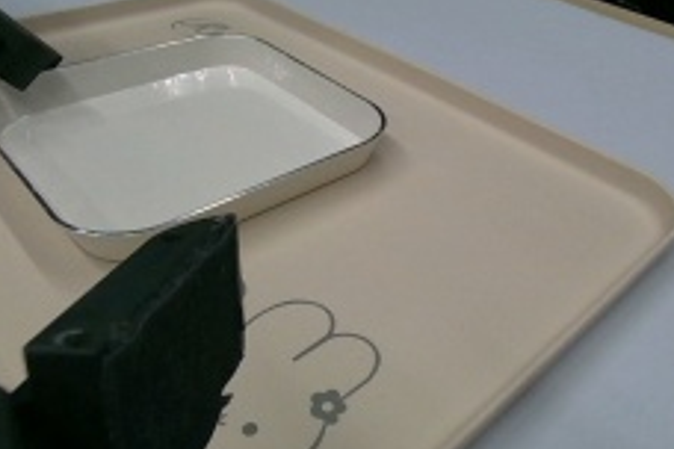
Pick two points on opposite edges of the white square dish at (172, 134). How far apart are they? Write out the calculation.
True size: about 15.4 cm
Edge pixels: (25, 180), (347, 90)
Apparent size = sqrt((347 - 25)^2 + (180 - 90)^2) = 334 px
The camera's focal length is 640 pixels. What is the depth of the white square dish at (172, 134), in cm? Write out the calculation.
Depth = focal length * true size / apparent size = 640 * 15.4 / 334 = 29.5 cm
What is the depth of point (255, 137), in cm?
31.8
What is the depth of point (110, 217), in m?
0.264
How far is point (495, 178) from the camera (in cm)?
30.3
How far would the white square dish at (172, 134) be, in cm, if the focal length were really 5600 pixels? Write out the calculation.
Depth = focal length * true size / apparent size = 5600 * 15.4 / 334 = 258.2 cm
